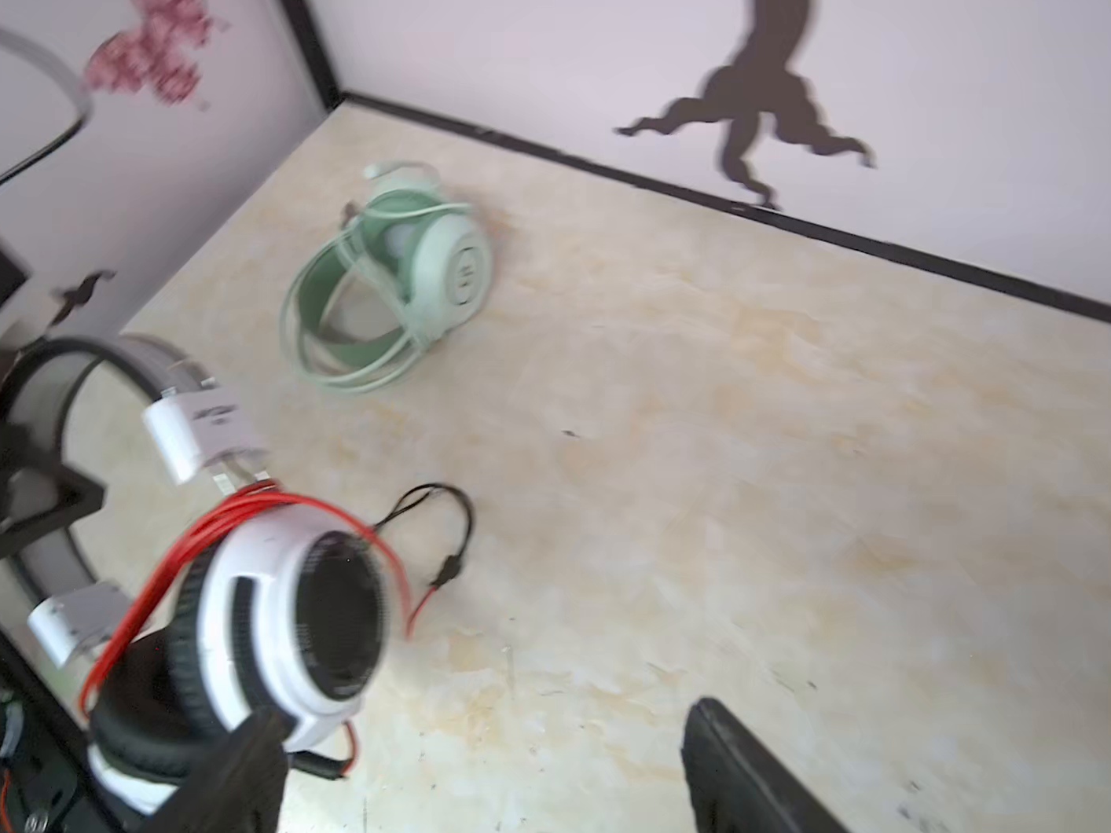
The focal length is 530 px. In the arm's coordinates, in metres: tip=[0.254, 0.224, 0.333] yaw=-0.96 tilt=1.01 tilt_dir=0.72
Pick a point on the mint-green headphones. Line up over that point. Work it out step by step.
Mint-green headphones: at (412, 242)
Spot straight below the gripper: (559, 755)
Gap right in the picture: about -0.095 m
Gap up in the picture: about 0.379 m
Picture right, in the arm's axes = (cos(yaw), sin(yaw)) = (cos(-0.96), sin(-0.96)) = (0.574, -0.819)
Picture up, in the arm's axes = (-sin(yaw), cos(yaw)) = (0.819, 0.574)
Move = gap right * picture right + gap up * picture up = -0.095 * (0.574, -0.819) + 0.379 * (0.819, 0.574) = (0.256, 0.295) m
Goal = tip + move = (0.254, 0.224) + (0.256, 0.295) = (0.510, 0.519) m
Length of the move = sqrt(0.256^2 + 0.295^2) = 0.391 m
Lined up before the move (within 0.02 m)? 0.391 >= 0.02, so no
